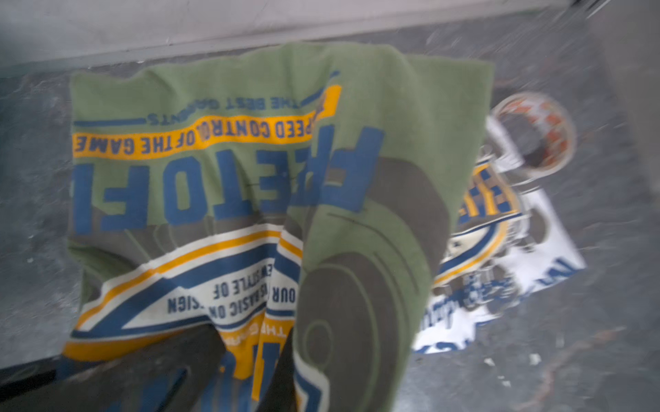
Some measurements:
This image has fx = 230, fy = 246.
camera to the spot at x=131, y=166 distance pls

That's 10.6 cm.

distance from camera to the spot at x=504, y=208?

Depth: 20.3 cm.

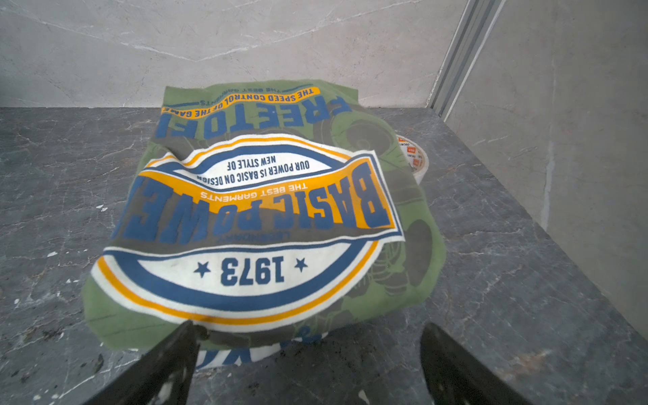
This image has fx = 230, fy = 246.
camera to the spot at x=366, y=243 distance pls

That's 12.9 cm.

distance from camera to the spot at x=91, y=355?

Depth: 15.1 cm.

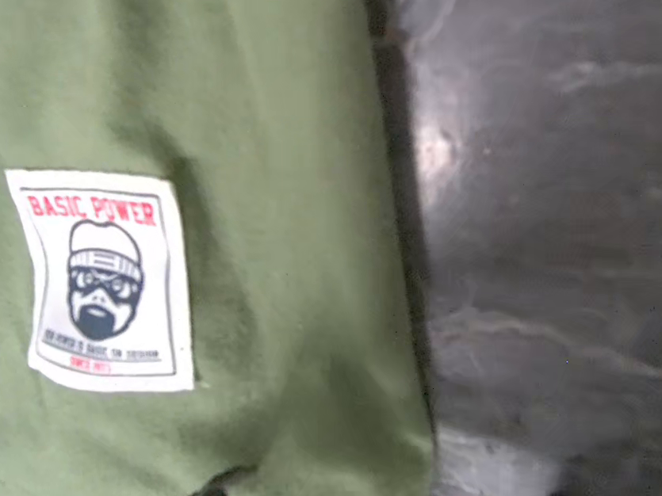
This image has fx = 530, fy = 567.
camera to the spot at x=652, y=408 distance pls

That's 7.7 cm.

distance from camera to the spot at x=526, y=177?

Depth: 7.1 cm.

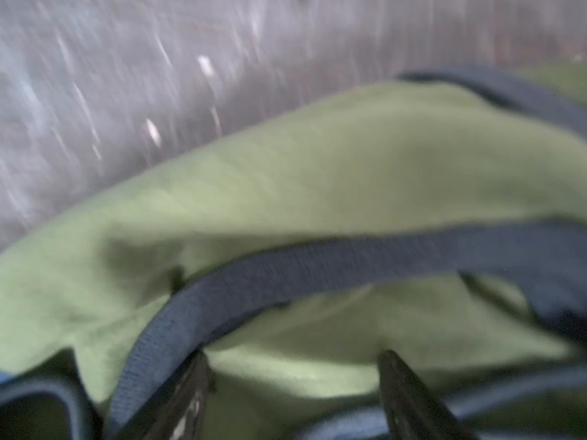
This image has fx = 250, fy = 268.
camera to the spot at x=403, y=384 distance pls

That's 7.3 cm.

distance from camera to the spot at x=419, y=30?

Depth: 7.9 cm.

